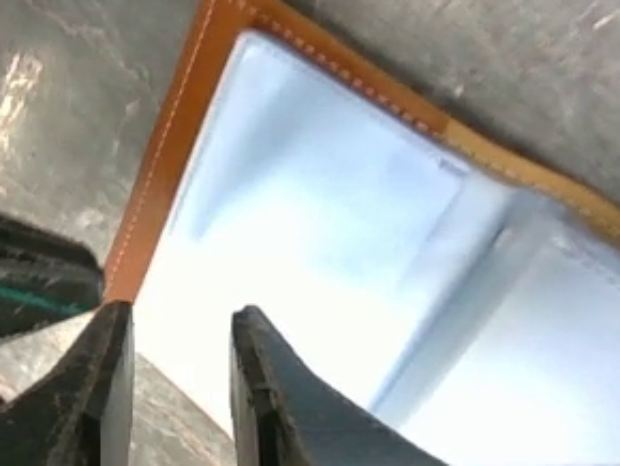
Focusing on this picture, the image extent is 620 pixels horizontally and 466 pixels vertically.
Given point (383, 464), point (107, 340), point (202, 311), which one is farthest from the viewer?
point (202, 311)

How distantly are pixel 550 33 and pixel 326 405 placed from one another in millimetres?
87

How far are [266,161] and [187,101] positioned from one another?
2.6 cm

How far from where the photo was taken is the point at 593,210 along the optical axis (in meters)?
0.16

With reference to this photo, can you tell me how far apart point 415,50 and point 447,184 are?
1.05 inches

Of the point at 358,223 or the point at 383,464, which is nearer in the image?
the point at 383,464

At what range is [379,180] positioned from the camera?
0.550 feet

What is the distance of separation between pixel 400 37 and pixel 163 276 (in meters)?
0.09

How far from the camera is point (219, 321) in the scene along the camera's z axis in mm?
205

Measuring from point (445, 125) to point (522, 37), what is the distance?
0.02 m

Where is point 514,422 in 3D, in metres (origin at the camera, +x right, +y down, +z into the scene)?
(0.040, 0.038, 0.175)

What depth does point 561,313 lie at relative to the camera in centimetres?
16.6

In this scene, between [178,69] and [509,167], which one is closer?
[509,167]

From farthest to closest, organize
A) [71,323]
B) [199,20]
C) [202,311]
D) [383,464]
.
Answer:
[71,323] → [202,311] → [199,20] → [383,464]

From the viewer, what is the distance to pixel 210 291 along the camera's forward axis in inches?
8.01

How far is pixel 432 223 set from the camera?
16.5 centimetres

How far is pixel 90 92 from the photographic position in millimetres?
206

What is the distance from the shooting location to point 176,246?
0.21m

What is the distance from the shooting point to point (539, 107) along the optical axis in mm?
158

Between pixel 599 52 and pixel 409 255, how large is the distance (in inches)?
1.96

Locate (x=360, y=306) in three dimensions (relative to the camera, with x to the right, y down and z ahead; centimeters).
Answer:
(1.0, 1.5, 17.7)

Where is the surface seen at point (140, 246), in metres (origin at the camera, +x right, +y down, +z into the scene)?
(-0.044, 0.004, 0.214)

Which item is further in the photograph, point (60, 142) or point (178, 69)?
point (60, 142)
